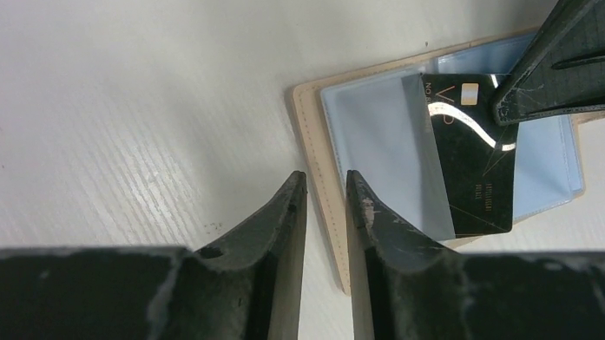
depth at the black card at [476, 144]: 0.193 m.
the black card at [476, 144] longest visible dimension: 0.085 m.
